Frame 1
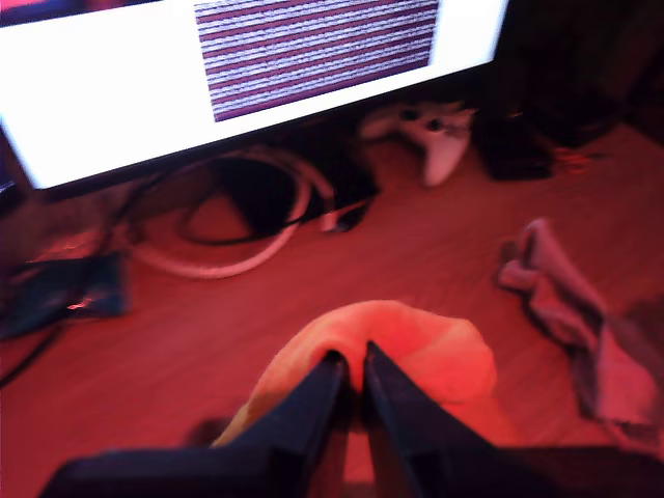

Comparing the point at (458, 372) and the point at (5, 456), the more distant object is the point at (5, 456).
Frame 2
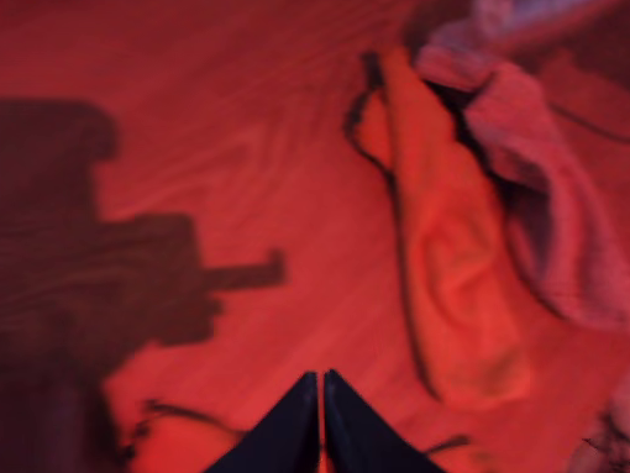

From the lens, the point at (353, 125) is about 36 cm away.
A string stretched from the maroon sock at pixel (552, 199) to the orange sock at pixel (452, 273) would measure 8 cm.
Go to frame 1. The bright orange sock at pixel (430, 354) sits 15 cm from the camera.
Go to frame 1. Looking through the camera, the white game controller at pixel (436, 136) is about 57 cm away.
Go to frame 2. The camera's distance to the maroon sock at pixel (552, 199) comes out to 34 cm.
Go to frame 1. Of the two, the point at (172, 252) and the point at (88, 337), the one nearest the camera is the point at (88, 337).
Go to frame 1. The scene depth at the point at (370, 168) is 61 cm.
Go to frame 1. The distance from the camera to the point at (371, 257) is 52 cm.
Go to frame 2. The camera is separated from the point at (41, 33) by 31 cm.
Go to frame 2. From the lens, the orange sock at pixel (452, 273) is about 34 cm away.
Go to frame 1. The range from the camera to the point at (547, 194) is 62 cm.
